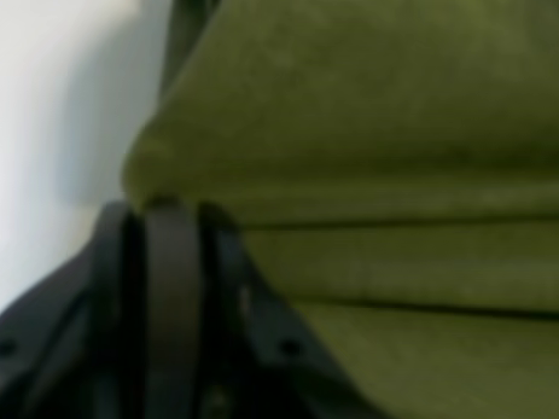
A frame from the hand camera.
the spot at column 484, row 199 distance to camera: 5.6 in.
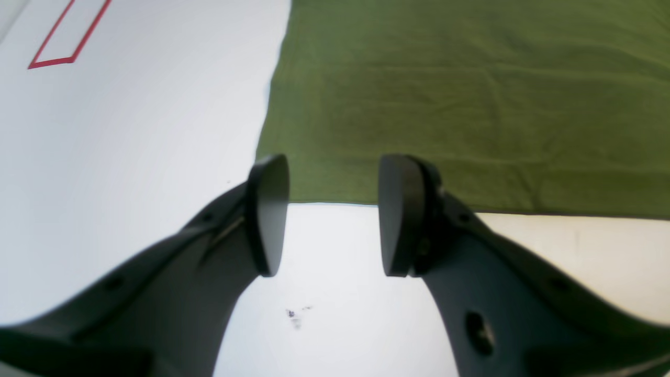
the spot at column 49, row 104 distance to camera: 12.4 in.
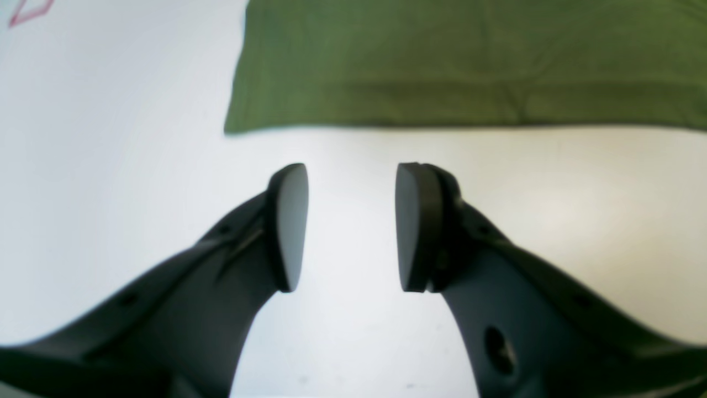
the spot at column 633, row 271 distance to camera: 6.6 in.
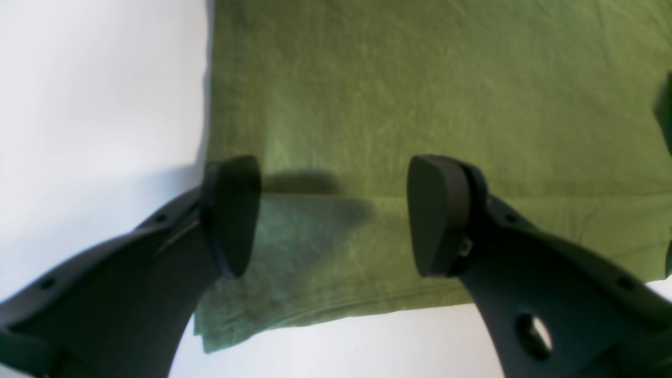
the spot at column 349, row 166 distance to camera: 5.7 in.
